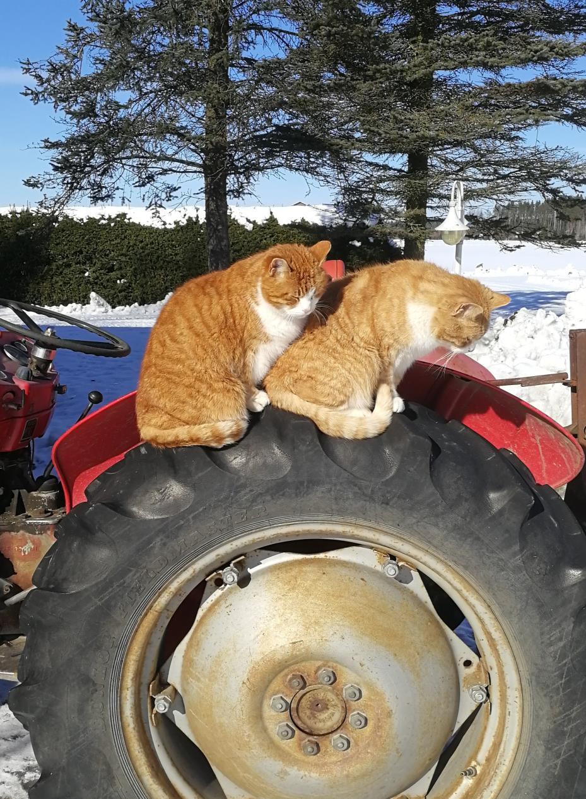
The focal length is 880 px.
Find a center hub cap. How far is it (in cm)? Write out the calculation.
Location: (318, 710)
Opposite edges: (291, 710), (345, 709)
Size in pixels = sqrt((345 - 291)^2 + (710 - 709)^2) = 54 px
Actual size: about 10.1 cm
Depth = focal length * actual size / size in pixels = 880 * 10.1 / 54 = 164.6 cm
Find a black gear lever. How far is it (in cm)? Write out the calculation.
Location: (90, 404)
Opposite edges: (42, 478), (99, 391)
Size in pixels = sqrt((99 - 42)^2 + (478 - 391)^2) = 104 px
Actual size: about 26.6 cm
Depth = focal length * actual size / size in pixels = 880 * 26.6 / 104 = 225.1 cm
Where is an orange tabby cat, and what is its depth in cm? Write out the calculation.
Location: (375, 342)
Opposite edges: (277, 407), (471, 279)
Size in pixels = sqrt((471 - 277)^2 + (407 - 279)^2) = 232 px
Actual size: about 52.0 cm
Depth = focal length * actual size / size in pixels = 880 * 52.0 / 232 = 197.2 cm
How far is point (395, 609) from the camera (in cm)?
161.0
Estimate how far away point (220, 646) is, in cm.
162.5
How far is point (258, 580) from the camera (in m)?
1.64
